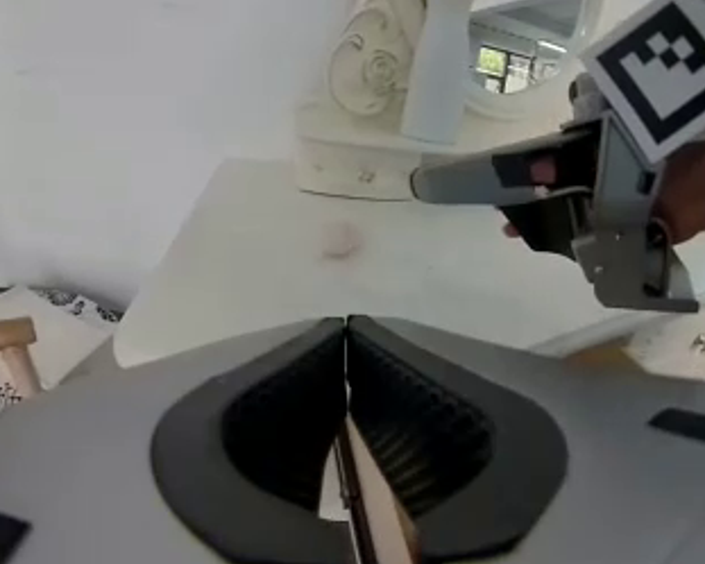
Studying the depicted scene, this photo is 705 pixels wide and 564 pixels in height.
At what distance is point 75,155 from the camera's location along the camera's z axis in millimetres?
491

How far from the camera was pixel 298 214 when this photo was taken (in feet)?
1.325

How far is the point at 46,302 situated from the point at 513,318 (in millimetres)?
735

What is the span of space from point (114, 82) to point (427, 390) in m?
0.648

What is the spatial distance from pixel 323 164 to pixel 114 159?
0.398 m

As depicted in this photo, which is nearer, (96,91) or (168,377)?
(168,377)

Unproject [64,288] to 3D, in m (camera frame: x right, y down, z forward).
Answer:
(-0.613, 0.059, 0.632)

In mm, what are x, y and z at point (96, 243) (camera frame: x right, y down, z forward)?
(-504, -43, 590)

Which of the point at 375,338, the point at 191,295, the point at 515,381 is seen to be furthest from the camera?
the point at 191,295

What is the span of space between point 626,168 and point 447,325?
0.175 metres

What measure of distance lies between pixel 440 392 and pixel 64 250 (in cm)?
79.0

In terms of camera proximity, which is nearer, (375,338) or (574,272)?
(375,338)

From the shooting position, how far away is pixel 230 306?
248 millimetres

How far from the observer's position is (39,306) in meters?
0.508

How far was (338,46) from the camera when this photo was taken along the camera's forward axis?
44.1 centimetres

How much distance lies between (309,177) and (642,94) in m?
0.398

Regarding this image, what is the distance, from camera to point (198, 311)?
0.236 metres

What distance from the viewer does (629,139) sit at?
122 mm

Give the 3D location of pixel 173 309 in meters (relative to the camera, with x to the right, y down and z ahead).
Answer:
(-0.124, 0.024, 0.232)

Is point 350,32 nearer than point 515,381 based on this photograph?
No

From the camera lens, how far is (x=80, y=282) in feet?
2.066

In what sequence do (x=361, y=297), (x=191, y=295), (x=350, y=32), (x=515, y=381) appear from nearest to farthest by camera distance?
(x=515, y=381) → (x=191, y=295) → (x=361, y=297) → (x=350, y=32)

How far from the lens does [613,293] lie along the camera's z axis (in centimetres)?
17.4
